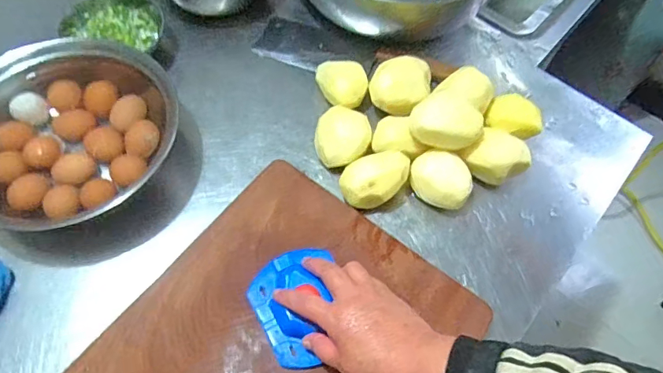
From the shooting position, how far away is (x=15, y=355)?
20.93 inches

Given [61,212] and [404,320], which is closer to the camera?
[404,320]

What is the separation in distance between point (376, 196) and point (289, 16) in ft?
1.22

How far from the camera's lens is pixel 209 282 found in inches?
21.33

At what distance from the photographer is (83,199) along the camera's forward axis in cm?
57.6

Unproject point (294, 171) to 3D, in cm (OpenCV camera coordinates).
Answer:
(-4.7, -2.0, 61.3)

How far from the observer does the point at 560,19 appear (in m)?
0.83

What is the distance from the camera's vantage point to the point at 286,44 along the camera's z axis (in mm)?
755

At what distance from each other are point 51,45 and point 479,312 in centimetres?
61.9

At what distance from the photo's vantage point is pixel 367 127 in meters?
0.64

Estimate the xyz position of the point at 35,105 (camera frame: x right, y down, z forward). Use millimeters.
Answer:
(-390, -107, 626)

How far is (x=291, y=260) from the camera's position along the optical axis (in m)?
0.55

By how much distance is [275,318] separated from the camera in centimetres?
51.5

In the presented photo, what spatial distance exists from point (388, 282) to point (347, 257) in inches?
2.19

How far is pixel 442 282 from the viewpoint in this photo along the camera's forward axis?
55.2 cm

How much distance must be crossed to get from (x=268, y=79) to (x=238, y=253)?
0.950 ft

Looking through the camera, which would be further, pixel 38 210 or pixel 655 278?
pixel 655 278

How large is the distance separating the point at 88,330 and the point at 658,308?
60.91 inches

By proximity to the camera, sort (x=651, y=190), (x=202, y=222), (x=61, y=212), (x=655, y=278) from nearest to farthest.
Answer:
(x=61, y=212) → (x=202, y=222) → (x=655, y=278) → (x=651, y=190)

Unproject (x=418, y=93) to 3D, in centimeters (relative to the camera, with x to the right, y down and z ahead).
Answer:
(12.2, -13.1, 66.5)

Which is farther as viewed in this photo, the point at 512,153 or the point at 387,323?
the point at 512,153

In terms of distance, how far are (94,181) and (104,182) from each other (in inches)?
0.46

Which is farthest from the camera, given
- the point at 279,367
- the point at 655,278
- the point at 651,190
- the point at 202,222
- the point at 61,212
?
the point at 651,190
